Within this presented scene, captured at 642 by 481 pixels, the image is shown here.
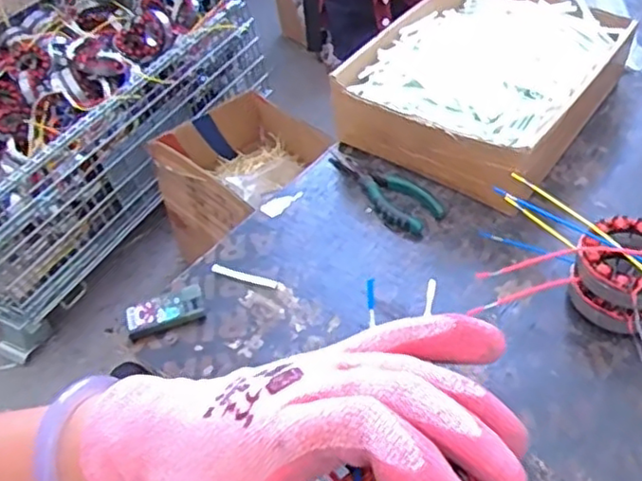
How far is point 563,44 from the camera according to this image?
2.407ft

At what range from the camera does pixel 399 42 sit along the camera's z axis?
2.437 feet

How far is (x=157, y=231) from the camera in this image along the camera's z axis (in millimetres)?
1520

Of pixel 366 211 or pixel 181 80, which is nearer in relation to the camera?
pixel 366 211

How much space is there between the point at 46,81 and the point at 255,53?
46.7 cm

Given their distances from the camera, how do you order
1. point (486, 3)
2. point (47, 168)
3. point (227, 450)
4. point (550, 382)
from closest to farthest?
point (227, 450), point (550, 382), point (486, 3), point (47, 168)

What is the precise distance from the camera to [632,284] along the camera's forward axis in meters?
0.510

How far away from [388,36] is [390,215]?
234mm

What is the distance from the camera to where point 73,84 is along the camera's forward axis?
1291 millimetres

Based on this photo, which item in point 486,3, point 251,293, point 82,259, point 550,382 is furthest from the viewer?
point 82,259

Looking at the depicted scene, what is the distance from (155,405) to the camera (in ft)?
0.938

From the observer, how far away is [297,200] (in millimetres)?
702

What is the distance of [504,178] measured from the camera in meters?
0.626

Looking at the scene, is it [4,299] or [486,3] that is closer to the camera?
[486,3]

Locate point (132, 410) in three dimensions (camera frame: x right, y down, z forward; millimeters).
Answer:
(-79, 72, 288)

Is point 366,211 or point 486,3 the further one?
point 486,3

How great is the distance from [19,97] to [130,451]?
1.274 metres

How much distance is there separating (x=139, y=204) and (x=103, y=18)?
0.485 metres

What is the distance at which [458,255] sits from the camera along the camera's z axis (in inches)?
24.73

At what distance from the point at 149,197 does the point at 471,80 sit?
0.862 metres

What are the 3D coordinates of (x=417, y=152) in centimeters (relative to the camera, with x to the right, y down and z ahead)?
(10.4, -9.4, 68.4)

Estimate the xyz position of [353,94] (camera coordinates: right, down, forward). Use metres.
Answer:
(0.035, -0.160, 0.699)

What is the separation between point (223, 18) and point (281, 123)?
29.2cm
